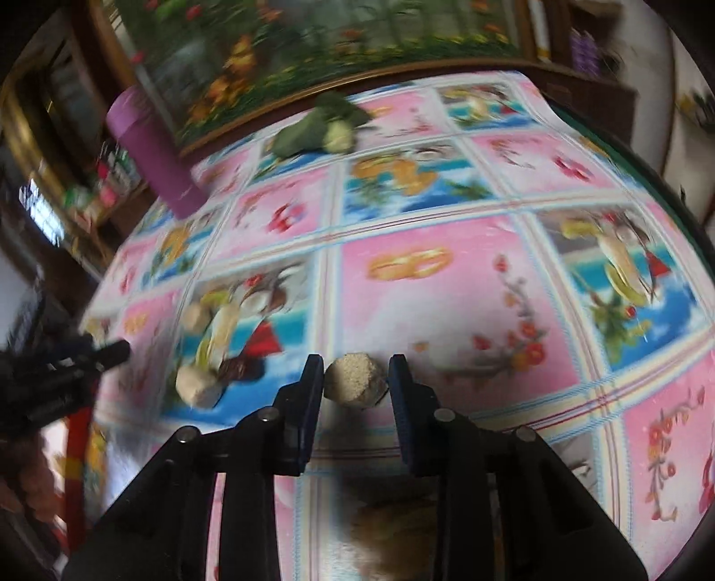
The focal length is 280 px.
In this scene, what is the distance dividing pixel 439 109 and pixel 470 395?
37.4 centimetres

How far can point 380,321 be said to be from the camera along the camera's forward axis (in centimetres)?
15.4

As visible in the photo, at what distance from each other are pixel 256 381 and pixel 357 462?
78 millimetres

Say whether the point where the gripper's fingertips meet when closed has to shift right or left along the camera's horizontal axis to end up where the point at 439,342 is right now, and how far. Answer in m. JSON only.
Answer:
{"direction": "right", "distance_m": 0.043}

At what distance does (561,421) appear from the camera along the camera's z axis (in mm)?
91

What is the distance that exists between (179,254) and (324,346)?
25.2 centimetres

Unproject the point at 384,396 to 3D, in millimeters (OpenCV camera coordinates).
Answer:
(15, 50, 128)

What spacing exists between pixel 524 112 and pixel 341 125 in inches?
10.57

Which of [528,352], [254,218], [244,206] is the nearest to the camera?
[528,352]

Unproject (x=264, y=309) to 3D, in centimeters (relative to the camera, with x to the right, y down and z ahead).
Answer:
(-6.3, 1.0, 18.6)

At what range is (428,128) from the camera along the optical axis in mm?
299

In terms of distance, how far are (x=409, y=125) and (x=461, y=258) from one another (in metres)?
0.255

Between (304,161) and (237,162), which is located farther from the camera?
(237,162)

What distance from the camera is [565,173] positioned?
7.27 inches

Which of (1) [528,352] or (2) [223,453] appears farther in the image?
(1) [528,352]

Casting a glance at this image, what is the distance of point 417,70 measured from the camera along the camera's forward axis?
2.628 ft

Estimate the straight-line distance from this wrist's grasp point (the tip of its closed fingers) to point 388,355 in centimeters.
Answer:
2.1

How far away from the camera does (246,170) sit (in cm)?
38.2

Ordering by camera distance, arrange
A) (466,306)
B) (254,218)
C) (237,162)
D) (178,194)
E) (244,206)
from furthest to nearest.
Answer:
(237,162) > (178,194) > (244,206) > (254,218) > (466,306)

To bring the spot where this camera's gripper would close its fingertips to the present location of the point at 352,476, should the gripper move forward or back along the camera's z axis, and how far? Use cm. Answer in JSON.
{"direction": "back", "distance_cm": 2.2}

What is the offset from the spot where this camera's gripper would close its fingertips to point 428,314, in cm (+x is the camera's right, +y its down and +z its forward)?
(4.0, -2.6, 1.8)

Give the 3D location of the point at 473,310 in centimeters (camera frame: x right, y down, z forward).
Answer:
(6.5, 0.8, 14.0)

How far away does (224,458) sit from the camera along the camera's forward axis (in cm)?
6.5

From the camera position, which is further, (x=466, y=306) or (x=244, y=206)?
(x=244, y=206)

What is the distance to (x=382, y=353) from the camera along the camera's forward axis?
142mm

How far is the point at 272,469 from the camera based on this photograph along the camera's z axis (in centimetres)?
6.3

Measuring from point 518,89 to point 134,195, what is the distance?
5.425 feet
